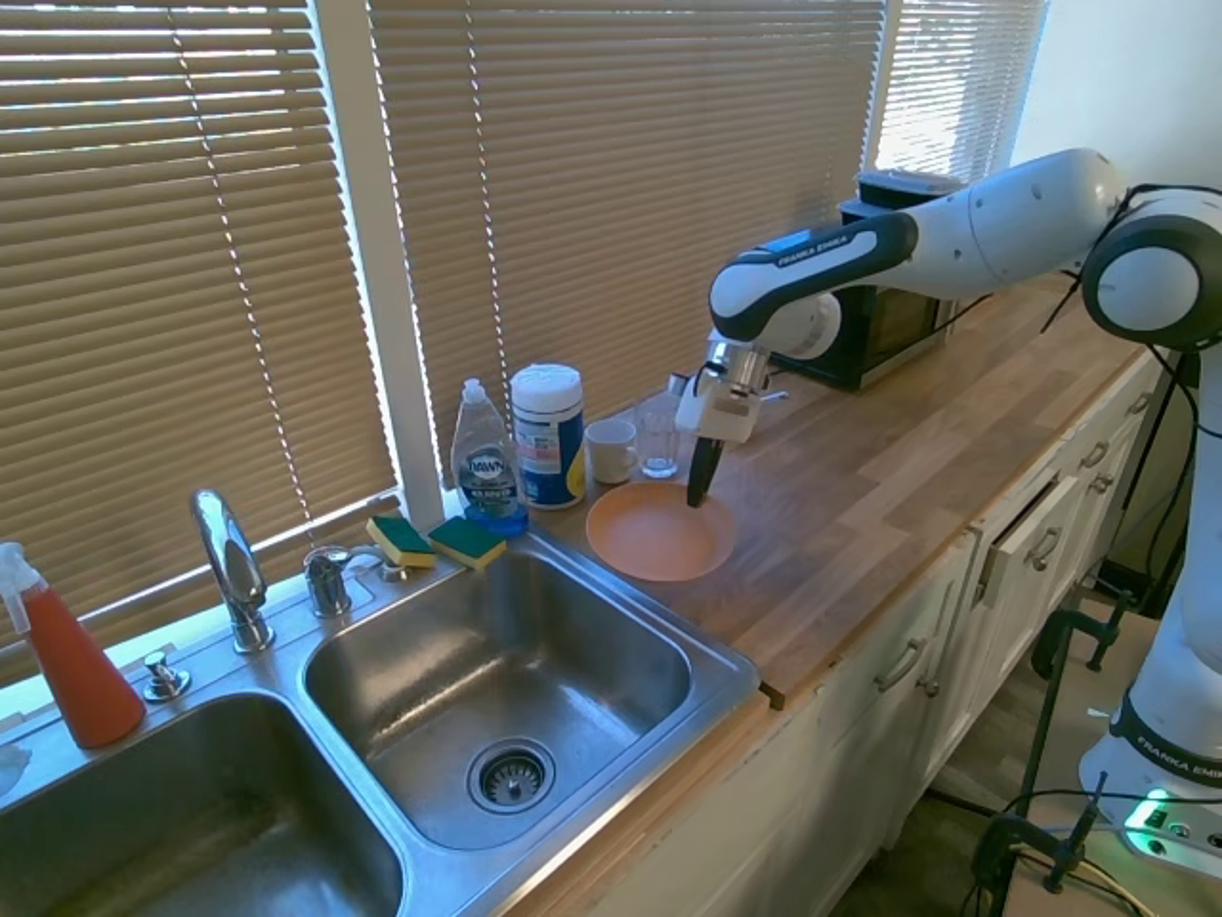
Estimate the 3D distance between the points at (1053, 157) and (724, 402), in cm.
45.2
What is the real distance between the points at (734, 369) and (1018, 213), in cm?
37.9
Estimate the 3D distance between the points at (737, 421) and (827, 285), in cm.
29.4
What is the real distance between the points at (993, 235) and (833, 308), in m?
0.231
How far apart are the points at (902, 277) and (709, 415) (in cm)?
29.2
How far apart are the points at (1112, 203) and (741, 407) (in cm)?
50.0
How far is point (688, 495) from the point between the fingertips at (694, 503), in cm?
1.5
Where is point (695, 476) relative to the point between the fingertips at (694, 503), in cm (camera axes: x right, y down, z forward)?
0.1, -3.7, -1.6
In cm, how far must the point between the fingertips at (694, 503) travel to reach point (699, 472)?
4.8
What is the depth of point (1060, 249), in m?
0.702
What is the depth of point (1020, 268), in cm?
72.9
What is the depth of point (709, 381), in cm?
96.0
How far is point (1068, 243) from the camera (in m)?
0.696
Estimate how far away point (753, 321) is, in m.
0.867
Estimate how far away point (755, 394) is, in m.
1.063
